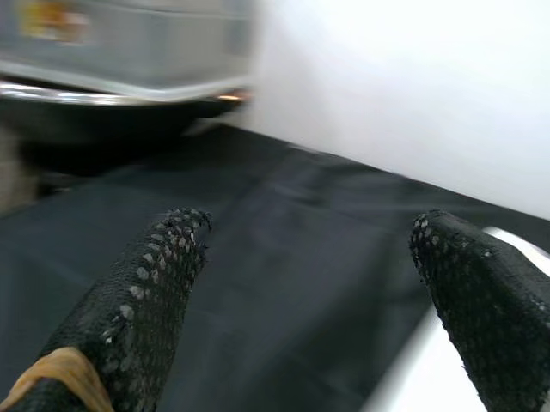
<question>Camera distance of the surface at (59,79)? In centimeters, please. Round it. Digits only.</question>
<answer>45</answer>
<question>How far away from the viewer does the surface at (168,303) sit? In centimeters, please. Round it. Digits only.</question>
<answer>7</answer>
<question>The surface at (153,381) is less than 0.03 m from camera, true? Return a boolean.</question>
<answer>false</answer>
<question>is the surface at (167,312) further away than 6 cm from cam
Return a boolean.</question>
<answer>true</answer>
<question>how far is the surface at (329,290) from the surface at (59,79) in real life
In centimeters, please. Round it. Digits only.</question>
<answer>43</answer>
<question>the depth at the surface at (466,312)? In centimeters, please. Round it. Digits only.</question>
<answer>7</answer>
